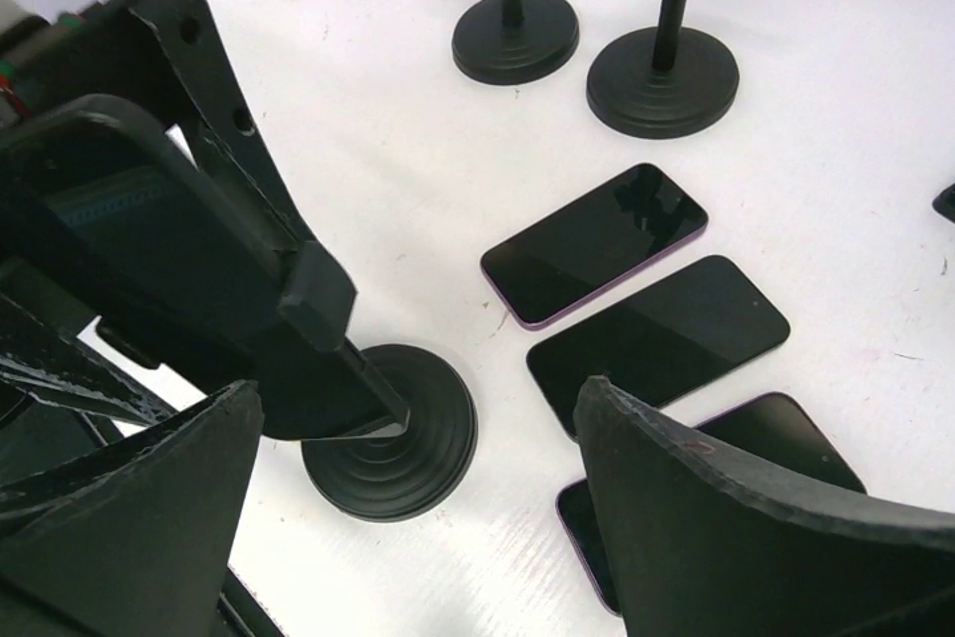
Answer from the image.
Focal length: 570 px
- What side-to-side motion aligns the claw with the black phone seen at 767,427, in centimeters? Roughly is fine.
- right: 19cm
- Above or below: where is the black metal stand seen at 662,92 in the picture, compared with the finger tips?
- above
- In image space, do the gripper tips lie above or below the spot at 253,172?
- below
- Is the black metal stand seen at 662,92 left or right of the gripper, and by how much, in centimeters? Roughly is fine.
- right: 18cm
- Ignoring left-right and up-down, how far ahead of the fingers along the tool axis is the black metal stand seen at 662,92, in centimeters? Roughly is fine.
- ~33cm
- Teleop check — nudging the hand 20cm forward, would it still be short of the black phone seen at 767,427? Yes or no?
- no
